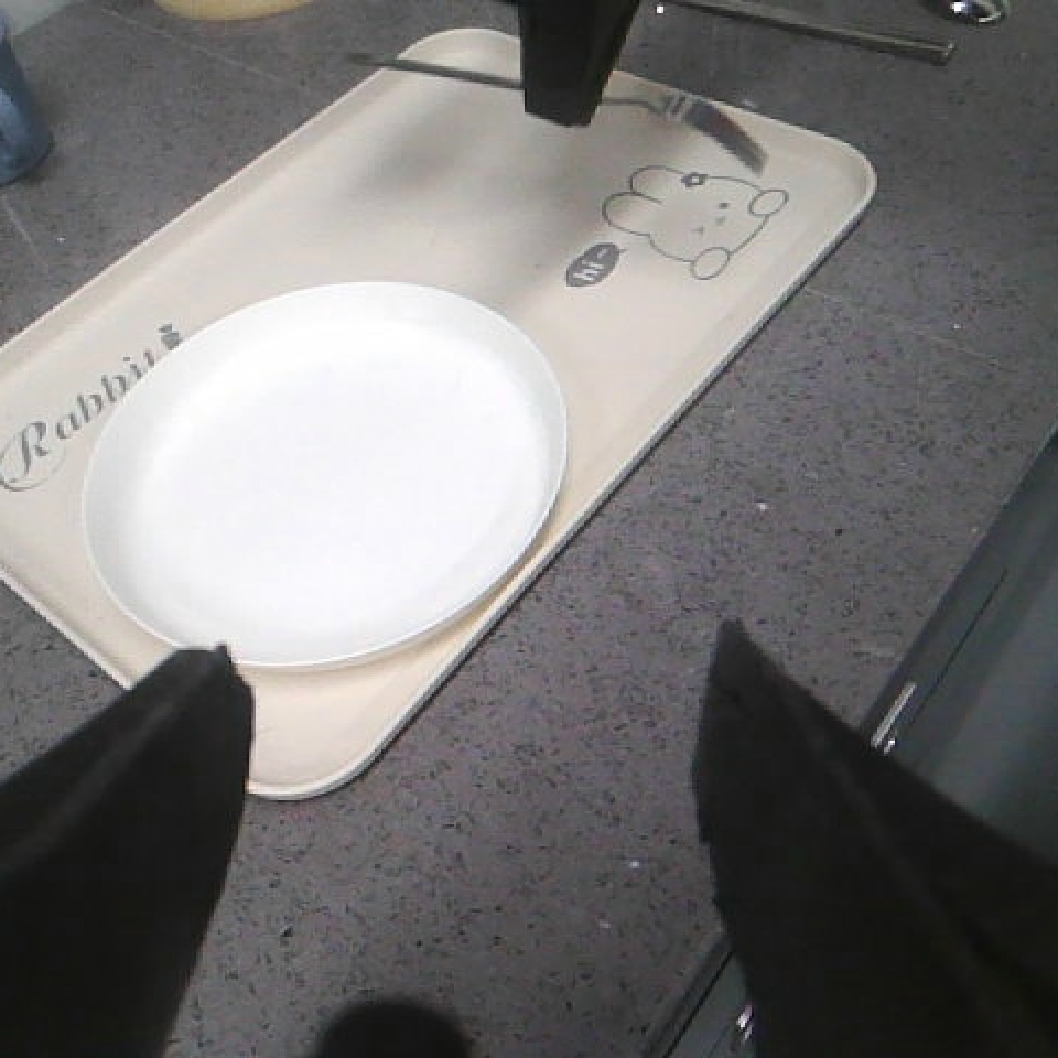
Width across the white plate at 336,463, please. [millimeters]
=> 181 mm
